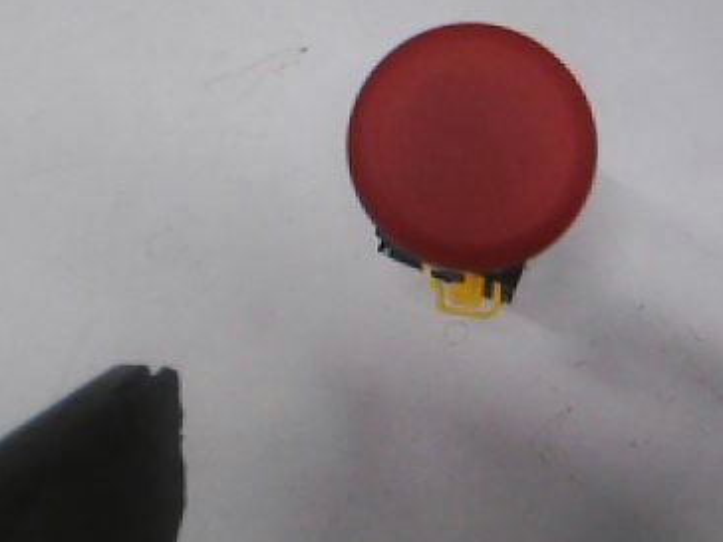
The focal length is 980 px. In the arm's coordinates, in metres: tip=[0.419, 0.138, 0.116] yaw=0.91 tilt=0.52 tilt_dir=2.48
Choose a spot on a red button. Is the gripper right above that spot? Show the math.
Red button: at (473, 124)
Where the gripper would land: (491, 427)
Offset right in the image ≈ -0.006 m
Offset up in the image ≈ 0.050 m
Image right, in the arm's axes = (cos(yaw), sin(yaw)) = (cos(0.91), sin(0.91)) = (0.614, 0.790)
Image up, in the arm's axes = (-sin(yaw), cos(yaw)) = (-0.790, 0.614)
Move = offset right × image right + offset up × image up = -0.006 × (0.614, 0.790) + 0.050 × (-0.790, 0.614) = (-0.043, 0.026) m
Goal = tip + move = (0.419, 0.138) + (-0.043, 0.026) = (0.376, 0.164) m
Length of the move = √((-0.043)² + 0.026²) = 0.050 m
Lined up (within 0.02 m)? 0.050 ≥ 0.02, so no
